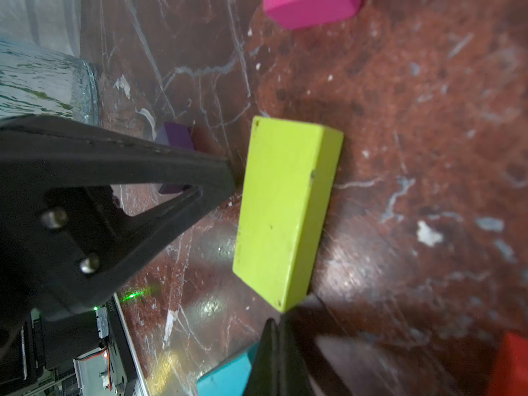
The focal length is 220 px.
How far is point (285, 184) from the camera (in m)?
0.072
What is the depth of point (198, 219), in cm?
10.3
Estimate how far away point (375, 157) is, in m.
0.068
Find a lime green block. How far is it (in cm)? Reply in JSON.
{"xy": [286, 205], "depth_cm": 7.2}
